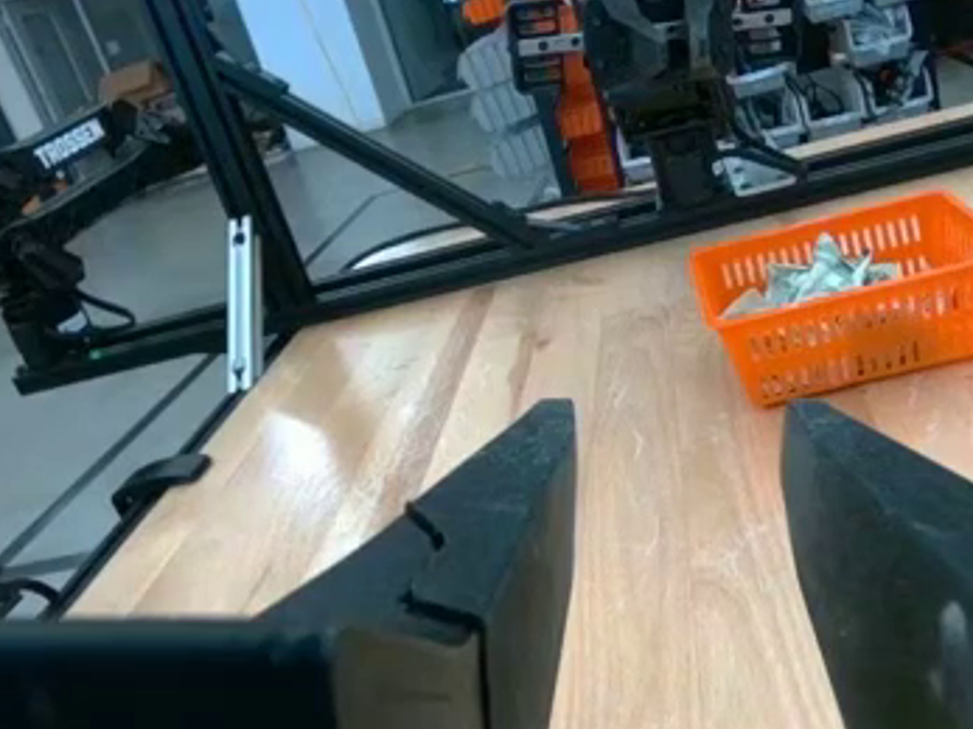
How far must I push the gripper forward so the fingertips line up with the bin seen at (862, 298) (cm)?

30.2 centimetres

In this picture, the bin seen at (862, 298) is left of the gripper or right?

right

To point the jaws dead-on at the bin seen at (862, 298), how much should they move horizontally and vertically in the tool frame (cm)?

right by 11.6 centimetres, down by 10.3 centimetres

